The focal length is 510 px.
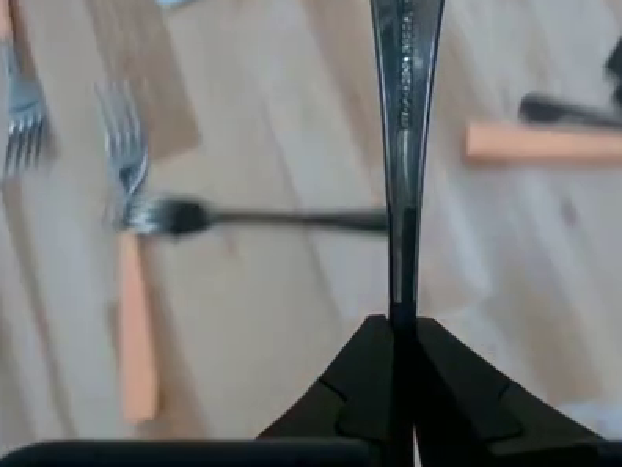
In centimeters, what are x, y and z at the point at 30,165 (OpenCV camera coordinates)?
(-18.0, -4.3, 34.4)

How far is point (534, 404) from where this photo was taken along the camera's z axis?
0.212ft

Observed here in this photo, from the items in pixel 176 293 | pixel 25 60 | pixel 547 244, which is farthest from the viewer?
pixel 25 60

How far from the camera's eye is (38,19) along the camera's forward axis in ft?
1.189

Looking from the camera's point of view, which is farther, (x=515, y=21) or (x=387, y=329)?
(x=515, y=21)

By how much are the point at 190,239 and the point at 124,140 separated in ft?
0.262

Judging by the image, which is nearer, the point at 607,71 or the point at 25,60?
the point at 607,71

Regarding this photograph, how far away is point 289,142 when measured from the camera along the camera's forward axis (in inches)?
12.49

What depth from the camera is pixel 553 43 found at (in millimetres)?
300

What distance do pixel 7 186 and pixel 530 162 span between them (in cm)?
32.9

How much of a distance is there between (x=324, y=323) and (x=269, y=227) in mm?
66

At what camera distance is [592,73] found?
292 mm

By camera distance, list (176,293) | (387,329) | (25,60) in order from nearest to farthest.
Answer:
(387,329) < (176,293) < (25,60)

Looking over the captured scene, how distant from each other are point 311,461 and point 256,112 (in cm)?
30.6

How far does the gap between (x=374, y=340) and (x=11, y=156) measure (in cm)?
33.7

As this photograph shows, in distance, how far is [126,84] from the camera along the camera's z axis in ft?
1.125

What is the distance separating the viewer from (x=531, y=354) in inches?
10.67

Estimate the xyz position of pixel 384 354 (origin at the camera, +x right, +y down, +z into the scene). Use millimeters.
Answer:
(12, 20, 82)

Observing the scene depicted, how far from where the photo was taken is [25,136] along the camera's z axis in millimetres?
348

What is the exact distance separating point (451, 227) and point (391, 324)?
20.6cm

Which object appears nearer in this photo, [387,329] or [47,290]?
[387,329]

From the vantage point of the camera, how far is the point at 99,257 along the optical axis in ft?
1.066

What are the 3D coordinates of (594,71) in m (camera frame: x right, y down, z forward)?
(0.169, -0.097, 0.292)
